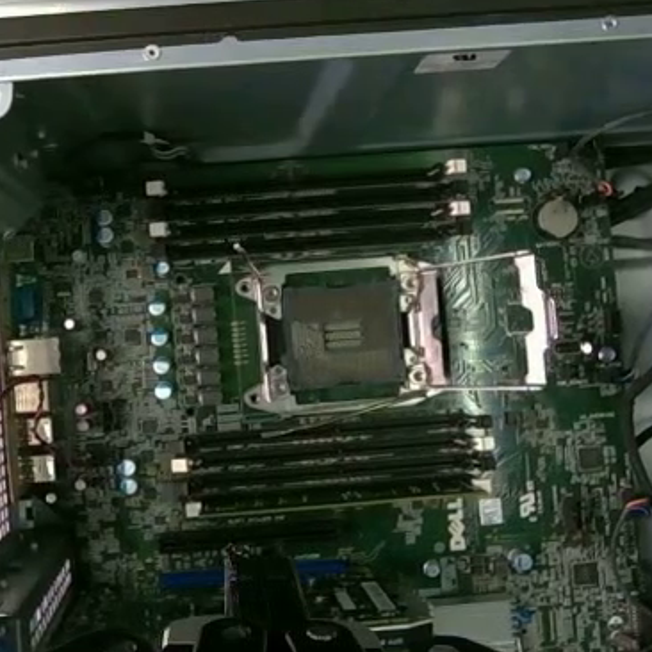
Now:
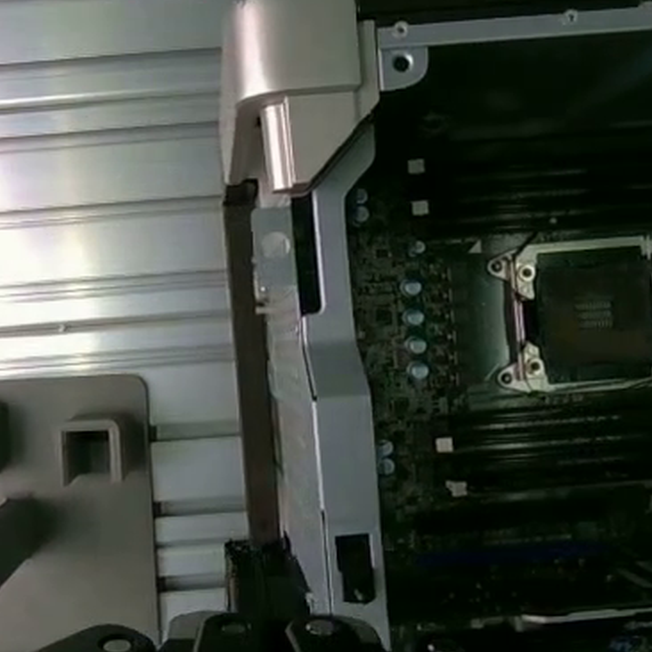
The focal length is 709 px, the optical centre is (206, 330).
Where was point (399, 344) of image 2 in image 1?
[148, 364]
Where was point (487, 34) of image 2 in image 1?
[69, 70]
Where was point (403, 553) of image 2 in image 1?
[152, 572]
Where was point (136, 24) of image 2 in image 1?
out of view
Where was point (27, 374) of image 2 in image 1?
out of view
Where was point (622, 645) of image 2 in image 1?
out of view
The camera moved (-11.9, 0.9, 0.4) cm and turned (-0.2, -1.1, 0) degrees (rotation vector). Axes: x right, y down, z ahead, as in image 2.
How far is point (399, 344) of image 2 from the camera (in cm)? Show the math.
Same point in image 1: (148, 364)
Lens distortion: small
Corrected for the turn = (148, 364) rotated by (0.2, 1.1, 0) degrees = (162, 361)
Shift in x = 162 − 399 = -237 px
Pixels from centre = 162 − 206 = -44 px
Depth = (focal length × move right − pixels from centre × move ahead) ÷ shift = (709 × (-11.9) − (-44) × 0.4) ÷ (-237) = (-8437.1 − (-17.6)) ÷ (-237) = -8419.5 ÷ (-237) = 35.5 cm
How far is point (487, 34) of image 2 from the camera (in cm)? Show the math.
Same point in image 1: (69, 70)
Lens distortion: small
Corrected for the turn = (69, 70) rotated by (0.2, 1.1, 0) degrees = (83, 68)
Shift in x = 83 − 487 = -404 px
Pixels from centre = 83 − 206 = -123 px
Depth = (focal length × move right − pixels from centre × move ahead) ÷ shift = (709 × (-11.9) − (-123) × 0.4) ÷ (-404) = (-8437.1 − (-49.2)) ÷ (-404) = -8387.9 ÷ (-404) = 20.8 cm
